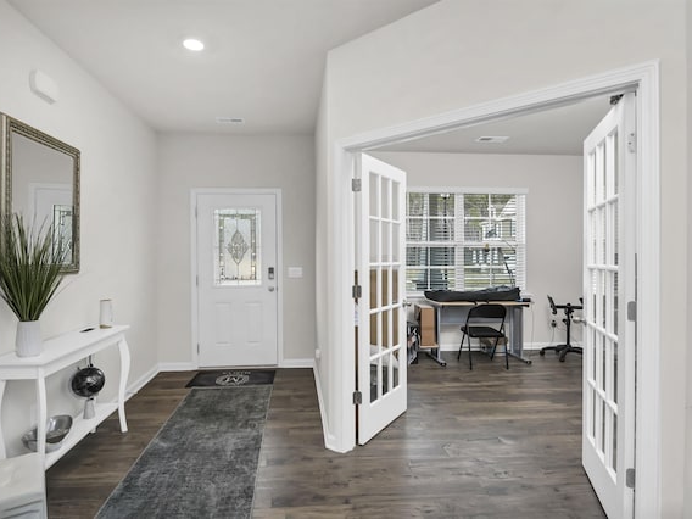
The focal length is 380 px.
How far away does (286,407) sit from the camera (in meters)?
3.18

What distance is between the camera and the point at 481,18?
1.85 meters

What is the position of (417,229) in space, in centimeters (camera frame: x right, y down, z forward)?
(95, -40, 516)

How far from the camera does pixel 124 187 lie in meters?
3.34

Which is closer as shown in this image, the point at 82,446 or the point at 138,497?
the point at 138,497

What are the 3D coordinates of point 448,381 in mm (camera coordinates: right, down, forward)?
(1033, 1237, 3876)

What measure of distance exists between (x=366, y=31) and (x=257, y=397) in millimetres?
2982

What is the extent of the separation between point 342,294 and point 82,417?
1.95 meters

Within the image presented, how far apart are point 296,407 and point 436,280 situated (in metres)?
2.76

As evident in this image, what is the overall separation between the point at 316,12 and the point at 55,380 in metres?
2.76

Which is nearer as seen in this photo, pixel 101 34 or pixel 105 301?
pixel 101 34

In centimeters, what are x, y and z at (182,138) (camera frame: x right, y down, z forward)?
(-184, -136, 420)

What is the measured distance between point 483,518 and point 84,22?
136 inches

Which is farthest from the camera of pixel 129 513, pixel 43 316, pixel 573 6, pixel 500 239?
pixel 500 239

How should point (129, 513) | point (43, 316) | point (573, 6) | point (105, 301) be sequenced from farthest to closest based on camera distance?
point (105, 301), point (43, 316), point (129, 513), point (573, 6)

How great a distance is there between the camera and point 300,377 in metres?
4.03

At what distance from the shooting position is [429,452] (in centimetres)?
247

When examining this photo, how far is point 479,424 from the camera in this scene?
2.90 m

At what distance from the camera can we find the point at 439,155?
16.7 feet

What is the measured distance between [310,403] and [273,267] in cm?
165

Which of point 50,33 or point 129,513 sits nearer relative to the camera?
point 129,513

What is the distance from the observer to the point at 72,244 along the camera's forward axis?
254 centimetres

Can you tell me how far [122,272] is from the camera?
3282mm
